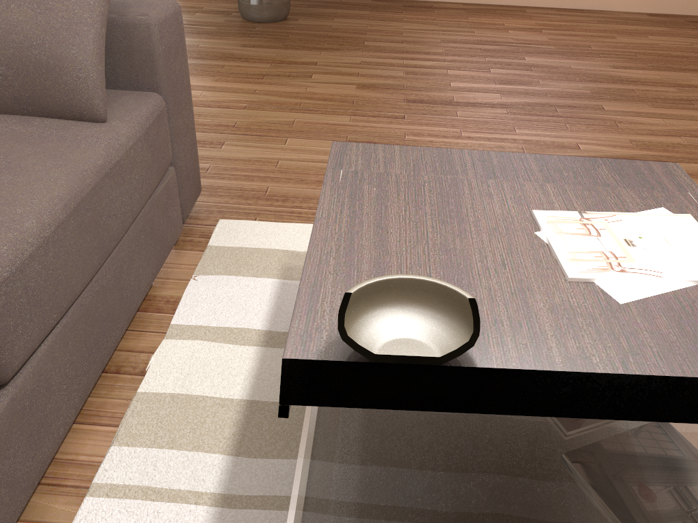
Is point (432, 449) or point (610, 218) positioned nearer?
point (432, 449)

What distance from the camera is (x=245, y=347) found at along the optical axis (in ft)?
5.56

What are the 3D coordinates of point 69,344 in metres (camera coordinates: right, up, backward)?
(-0.62, -0.18, -1.34)

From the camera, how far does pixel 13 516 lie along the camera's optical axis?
1.17 m

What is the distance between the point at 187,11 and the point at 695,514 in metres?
5.14

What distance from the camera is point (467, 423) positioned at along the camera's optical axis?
115 cm

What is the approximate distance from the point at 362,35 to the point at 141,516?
13.4 feet

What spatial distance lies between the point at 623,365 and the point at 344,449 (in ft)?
1.63

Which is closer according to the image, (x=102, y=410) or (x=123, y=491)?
(x=123, y=491)

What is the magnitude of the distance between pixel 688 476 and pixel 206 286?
139 cm

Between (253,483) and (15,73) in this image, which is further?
(15,73)

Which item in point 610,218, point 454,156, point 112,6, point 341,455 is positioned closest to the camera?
point 341,455

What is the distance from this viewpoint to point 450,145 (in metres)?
2.94

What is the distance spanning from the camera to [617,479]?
1044 mm

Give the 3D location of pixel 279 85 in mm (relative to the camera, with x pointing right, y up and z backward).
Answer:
(-410, 1044, -3582)

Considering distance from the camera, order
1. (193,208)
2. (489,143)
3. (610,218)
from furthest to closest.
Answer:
(489,143)
(193,208)
(610,218)

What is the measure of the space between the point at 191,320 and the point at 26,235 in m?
0.69

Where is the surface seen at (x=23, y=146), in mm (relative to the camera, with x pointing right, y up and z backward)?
(-758, 269, -1407)

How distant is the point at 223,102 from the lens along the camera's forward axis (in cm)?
331

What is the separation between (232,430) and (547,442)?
731mm

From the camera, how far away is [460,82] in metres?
3.76

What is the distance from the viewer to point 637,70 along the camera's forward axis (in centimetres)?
413

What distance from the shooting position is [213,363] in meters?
1.64
